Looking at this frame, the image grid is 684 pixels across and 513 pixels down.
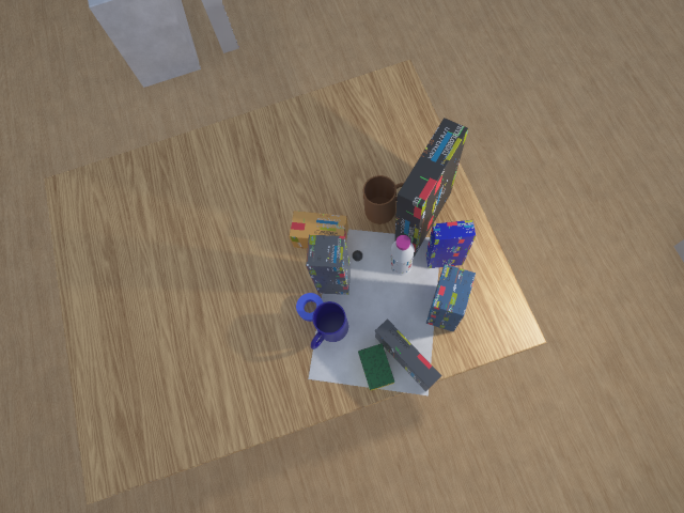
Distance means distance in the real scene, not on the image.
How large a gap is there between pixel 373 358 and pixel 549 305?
996 mm

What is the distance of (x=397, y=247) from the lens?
1.071 metres

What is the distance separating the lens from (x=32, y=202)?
214.7 cm

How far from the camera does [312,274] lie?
41.38 inches

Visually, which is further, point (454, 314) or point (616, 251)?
point (616, 251)

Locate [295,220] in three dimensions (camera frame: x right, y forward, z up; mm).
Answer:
(-110, 1183, 84)

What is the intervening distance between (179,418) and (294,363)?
0.282 m

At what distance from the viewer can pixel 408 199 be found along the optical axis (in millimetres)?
947

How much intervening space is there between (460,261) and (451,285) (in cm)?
16.6

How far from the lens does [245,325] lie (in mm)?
1182

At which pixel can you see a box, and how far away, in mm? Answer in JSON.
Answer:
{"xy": [430, 183], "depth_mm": 954}

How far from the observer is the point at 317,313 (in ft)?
3.656

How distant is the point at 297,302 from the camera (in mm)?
1169

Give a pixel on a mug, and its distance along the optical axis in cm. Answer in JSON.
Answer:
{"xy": [379, 195], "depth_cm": 125.5}

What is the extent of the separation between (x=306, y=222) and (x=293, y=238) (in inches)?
1.90

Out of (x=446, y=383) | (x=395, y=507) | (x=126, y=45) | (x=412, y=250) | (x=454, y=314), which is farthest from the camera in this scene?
(x=126, y=45)

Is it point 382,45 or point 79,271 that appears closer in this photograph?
point 79,271

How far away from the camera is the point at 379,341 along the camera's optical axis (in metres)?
1.127

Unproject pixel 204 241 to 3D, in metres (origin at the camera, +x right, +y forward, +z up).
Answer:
(-0.346, 1.265, 0.039)
